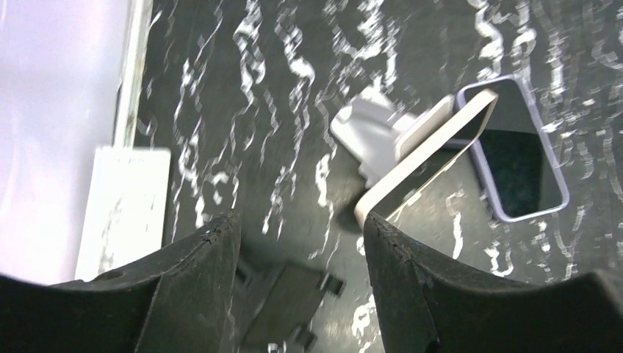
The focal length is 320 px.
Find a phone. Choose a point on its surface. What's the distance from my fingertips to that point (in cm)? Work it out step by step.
Where the fingertips would meet: at (300, 217), depth ≈ 14.9 cm
Phone: at (511, 152), depth ≈ 33.2 cm
Ahead = object depth - fingertip depth = 33.2 - 14.9 = 18.3 cm
Right of the fingertips ≈ 21.9 cm
Down from the fingertips ≈ -4.6 cm
Straight-line distance = √(ahead² + right² + down²) = √(18.3² + 21.9² + (-4.6)²) = 28.9 cm
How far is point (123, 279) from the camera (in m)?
0.070
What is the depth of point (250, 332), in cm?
21.3
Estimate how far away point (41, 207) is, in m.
0.281
